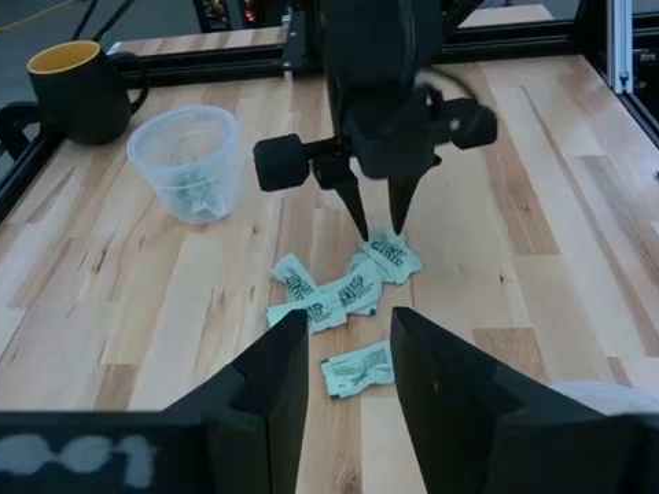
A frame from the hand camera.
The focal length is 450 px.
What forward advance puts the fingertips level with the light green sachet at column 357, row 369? 7.3 inches.
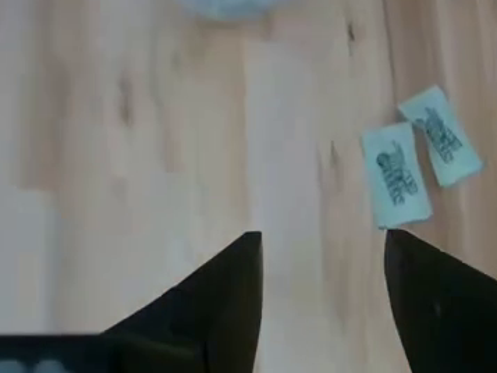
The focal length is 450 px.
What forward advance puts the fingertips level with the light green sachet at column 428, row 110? 7.3 inches.
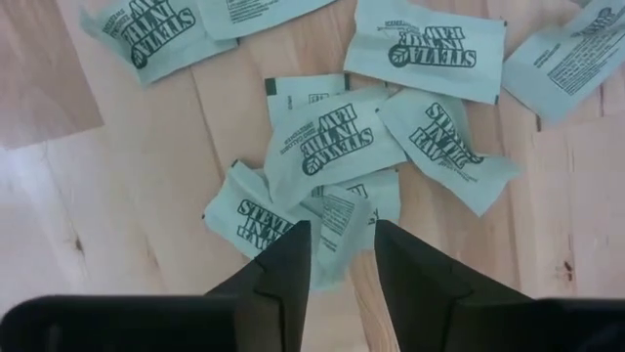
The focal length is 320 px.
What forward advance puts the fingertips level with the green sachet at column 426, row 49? 1.5 inches.
